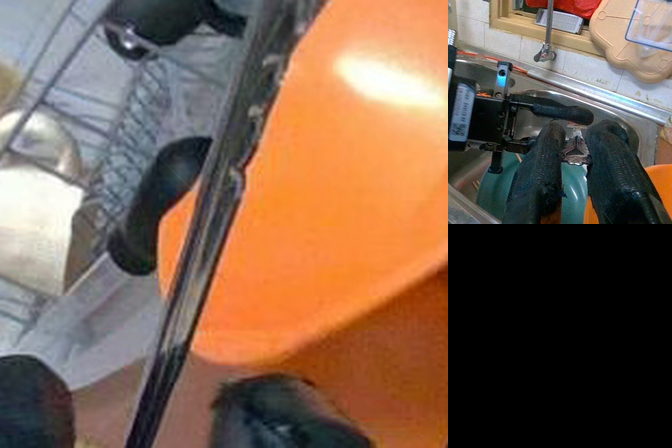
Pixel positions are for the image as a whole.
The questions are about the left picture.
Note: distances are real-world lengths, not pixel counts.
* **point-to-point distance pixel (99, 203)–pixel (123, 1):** 168 mm
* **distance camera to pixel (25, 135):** 503 mm
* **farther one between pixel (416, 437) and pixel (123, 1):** pixel (123, 1)
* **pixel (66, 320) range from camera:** 499 mm
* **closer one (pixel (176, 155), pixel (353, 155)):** pixel (353, 155)
